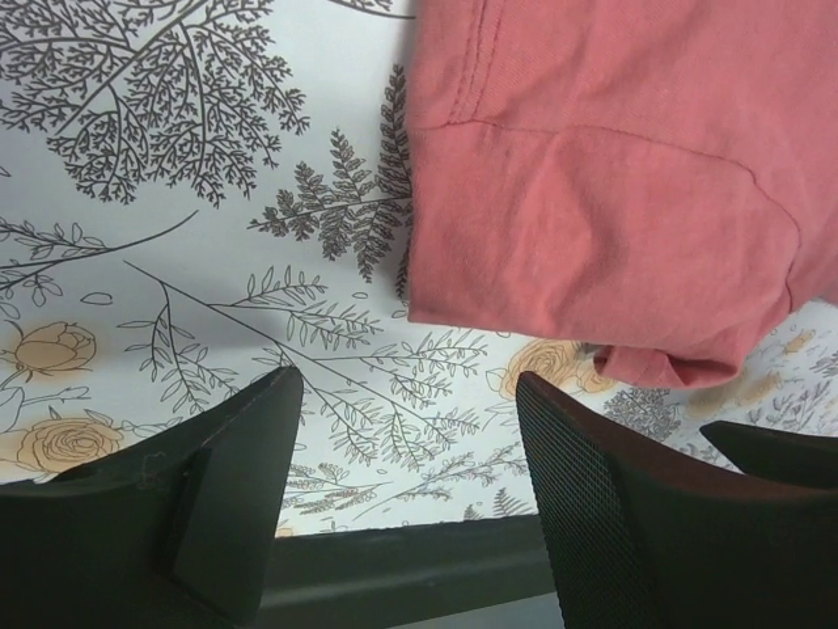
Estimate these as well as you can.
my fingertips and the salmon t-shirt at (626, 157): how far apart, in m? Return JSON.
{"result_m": 0.097}
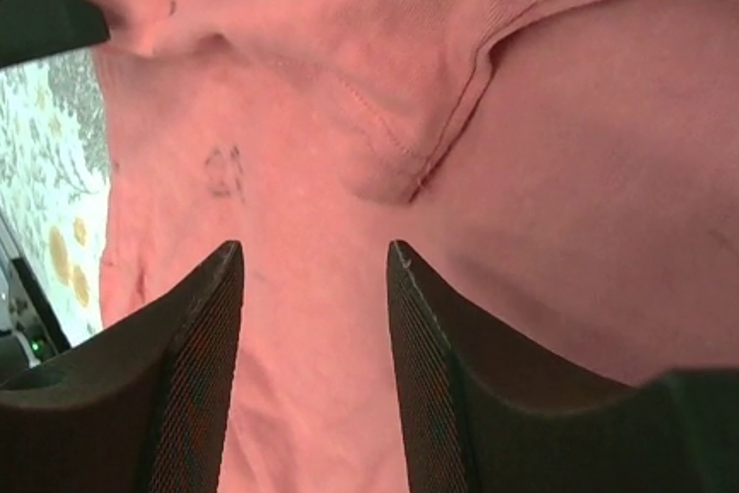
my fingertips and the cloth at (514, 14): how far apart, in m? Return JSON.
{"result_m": 0.067}
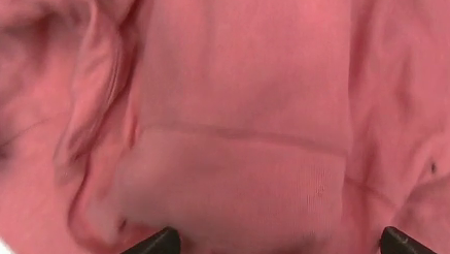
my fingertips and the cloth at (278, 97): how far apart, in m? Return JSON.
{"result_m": 0.052}
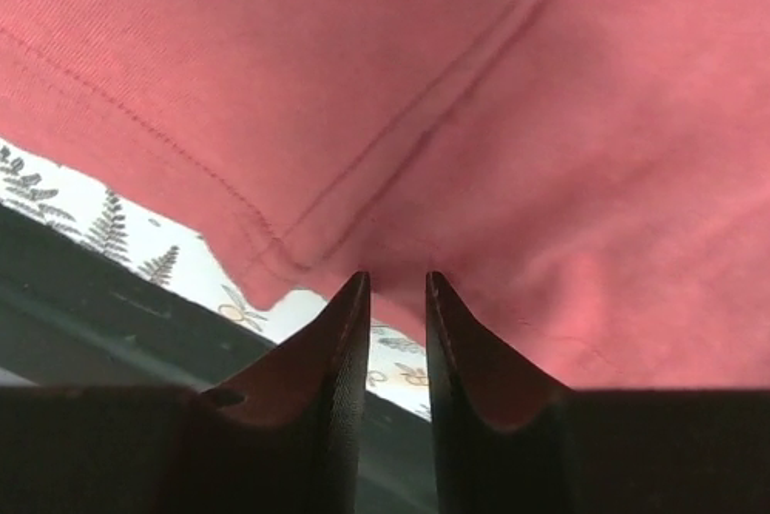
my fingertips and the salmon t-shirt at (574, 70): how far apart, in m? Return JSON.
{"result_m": 0.067}
